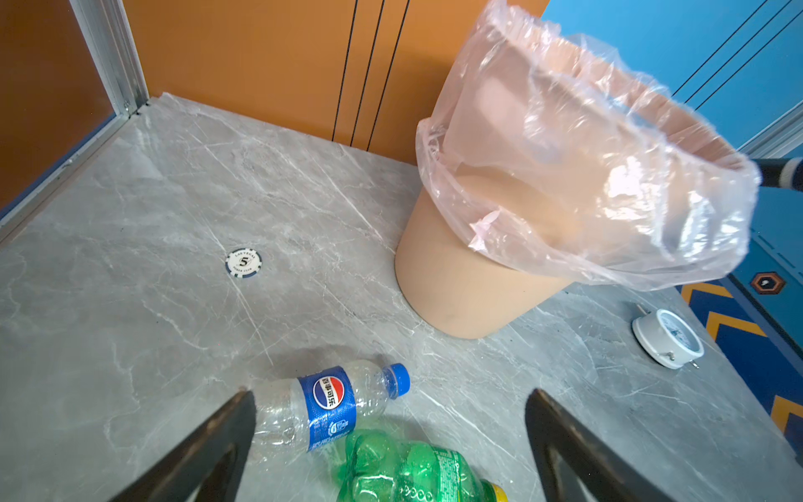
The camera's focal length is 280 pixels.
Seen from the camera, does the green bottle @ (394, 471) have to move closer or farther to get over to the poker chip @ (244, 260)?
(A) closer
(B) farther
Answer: B
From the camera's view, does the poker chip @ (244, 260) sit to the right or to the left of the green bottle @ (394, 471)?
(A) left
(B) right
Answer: A
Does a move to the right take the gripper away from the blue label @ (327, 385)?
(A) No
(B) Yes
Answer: B
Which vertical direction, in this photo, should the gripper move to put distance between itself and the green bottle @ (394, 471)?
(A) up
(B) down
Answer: A
